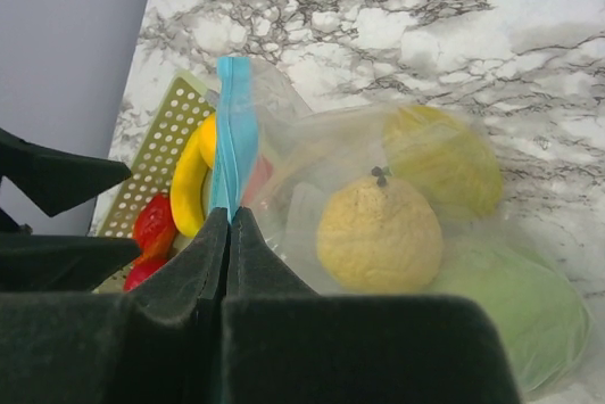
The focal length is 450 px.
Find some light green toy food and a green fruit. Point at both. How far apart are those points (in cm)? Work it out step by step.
Light green toy food: at (528, 298), depth: about 24.7 cm
Green fruit: at (434, 151), depth: about 29.4 cm
Offset across the image: about 9.0 cm
Depth offset = 29.4 - 24.7 = 4.7 cm
Straight-line distance = sqrt(offset across the image^2 + depth offset^2) = sqrt(9.0^2 + 4.7^2) = 10.2 cm
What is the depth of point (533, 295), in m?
0.25
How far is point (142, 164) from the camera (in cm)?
54.2
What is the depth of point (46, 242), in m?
0.26
